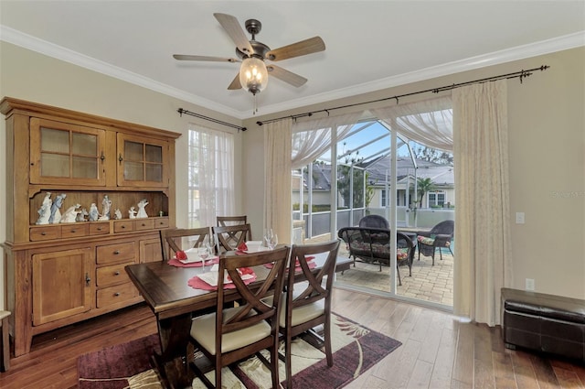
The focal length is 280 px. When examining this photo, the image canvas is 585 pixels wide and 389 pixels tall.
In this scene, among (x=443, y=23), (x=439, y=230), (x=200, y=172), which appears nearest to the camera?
(x=443, y=23)

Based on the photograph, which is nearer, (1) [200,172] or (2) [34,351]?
(2) [34,351]

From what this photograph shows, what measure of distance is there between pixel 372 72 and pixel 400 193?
153 cm

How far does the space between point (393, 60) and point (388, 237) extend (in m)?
2.12

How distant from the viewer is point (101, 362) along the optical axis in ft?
7.13

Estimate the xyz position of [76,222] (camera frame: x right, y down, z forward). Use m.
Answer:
(-2.05, 0.27, 2.61)

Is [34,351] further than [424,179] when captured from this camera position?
No

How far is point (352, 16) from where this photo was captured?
223 centimetres

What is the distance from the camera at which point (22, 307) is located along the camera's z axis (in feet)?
7.39

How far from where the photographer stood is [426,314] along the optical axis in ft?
10.0

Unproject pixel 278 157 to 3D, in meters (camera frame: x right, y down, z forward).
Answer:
(-0.22, -0.57, 4.32)

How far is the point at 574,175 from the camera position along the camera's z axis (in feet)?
8.21

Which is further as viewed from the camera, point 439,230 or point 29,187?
point 439,230

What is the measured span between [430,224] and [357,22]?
8.18 ft

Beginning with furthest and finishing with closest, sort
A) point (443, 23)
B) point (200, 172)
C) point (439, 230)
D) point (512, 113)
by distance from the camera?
point (200, 172), point (439, 230), point (512, 113), point (443, 23)

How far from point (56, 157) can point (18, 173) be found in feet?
1.09

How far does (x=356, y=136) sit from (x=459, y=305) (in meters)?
2.43

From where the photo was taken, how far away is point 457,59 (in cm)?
293

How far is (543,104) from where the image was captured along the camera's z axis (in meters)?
2.62

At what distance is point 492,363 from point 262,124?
403 centimetres

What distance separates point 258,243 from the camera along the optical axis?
2830 mm

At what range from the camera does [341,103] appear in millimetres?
3834

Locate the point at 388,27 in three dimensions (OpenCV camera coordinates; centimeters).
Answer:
(82, -144, 237)
